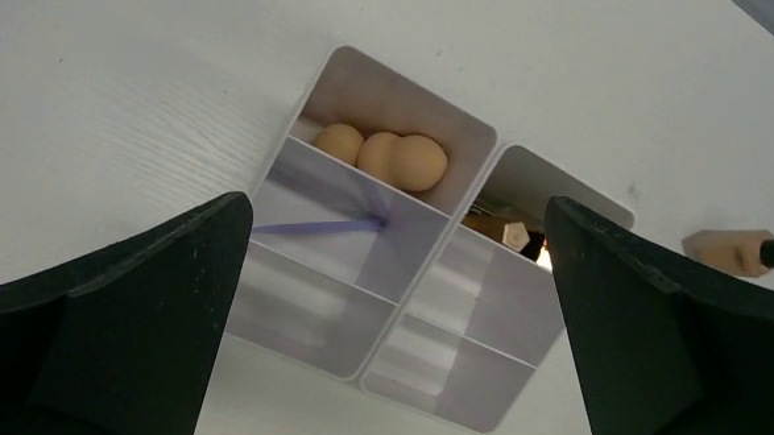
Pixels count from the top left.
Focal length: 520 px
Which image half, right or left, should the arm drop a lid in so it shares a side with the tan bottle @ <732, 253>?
Right.
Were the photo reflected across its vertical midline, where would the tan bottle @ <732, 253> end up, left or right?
Left.
